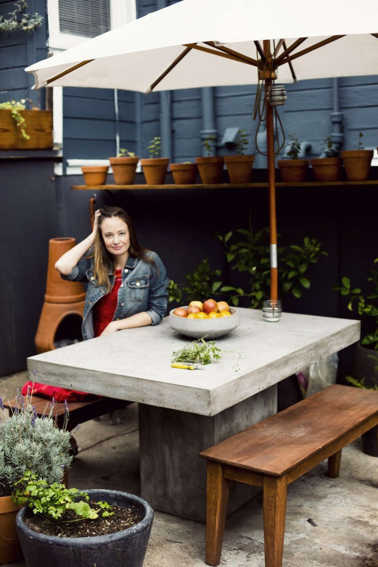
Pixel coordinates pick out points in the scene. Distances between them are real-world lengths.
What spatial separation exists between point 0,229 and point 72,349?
8.47ft

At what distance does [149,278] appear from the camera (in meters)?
4.25

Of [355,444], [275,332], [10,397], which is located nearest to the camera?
[275,332]

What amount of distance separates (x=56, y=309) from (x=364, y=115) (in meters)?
2.86

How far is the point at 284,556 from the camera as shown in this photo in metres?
3.08

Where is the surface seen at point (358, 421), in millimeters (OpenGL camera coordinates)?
(782, -638, -3367)

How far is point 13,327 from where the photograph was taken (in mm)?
5969

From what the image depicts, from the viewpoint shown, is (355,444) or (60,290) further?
(60,290)

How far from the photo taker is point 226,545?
3230 mm

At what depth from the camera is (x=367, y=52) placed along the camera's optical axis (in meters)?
4.37

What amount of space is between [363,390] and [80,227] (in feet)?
11.1

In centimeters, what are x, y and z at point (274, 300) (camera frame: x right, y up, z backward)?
(49, -9, -412)

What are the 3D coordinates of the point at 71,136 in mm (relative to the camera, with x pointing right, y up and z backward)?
(-1039, 1297, -6434)

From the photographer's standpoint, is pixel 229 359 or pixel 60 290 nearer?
pixel 229 359

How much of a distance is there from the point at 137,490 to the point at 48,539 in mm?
1334

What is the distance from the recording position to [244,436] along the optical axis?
10.3ft

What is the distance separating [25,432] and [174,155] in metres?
4.19

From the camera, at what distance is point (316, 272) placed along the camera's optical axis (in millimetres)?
5262

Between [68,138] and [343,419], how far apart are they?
400 centimetres

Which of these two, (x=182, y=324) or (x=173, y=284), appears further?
(x=173, y=284)

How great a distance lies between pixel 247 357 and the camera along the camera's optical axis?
3307mm

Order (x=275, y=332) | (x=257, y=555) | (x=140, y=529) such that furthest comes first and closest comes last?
1. (x=275, y=332)
2. (x=257, y=555)
3. (x=140, y=529)

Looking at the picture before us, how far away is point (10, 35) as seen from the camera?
6.21 meters
